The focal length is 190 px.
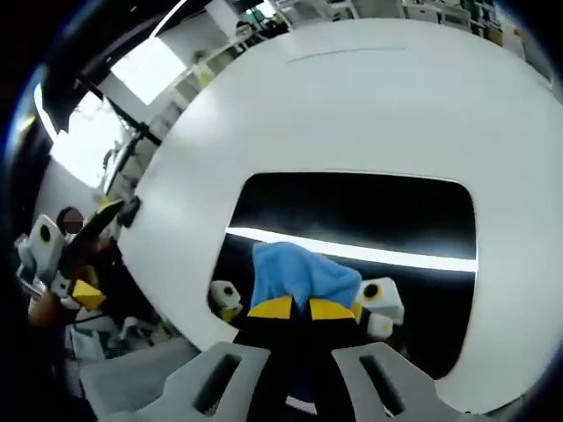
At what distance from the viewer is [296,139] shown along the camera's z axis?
21.1cm

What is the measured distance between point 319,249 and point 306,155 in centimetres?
10.5

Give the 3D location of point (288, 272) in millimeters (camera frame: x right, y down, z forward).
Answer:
(-1, 38, 120)

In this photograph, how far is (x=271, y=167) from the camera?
0.681 feet

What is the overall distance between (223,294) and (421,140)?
253 millimetres

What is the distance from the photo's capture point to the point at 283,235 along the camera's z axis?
0.16m

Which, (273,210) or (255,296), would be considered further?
(273,210)

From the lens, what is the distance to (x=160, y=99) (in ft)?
10.33

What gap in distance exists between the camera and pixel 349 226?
14.0 centimetres

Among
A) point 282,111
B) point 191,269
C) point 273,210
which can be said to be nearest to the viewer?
point 273,210

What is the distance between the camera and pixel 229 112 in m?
0.34

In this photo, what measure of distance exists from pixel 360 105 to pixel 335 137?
0.07 meters

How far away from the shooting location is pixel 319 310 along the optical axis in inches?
3.53

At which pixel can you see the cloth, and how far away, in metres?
(303, 272), 0.118 metres

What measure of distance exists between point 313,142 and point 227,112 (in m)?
0.26

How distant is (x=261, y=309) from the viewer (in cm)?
9.0

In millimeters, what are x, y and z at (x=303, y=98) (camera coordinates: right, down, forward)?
(20, -179, 247)

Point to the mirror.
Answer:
(396, 211)

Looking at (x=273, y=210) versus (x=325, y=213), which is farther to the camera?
(x=273, y=210)
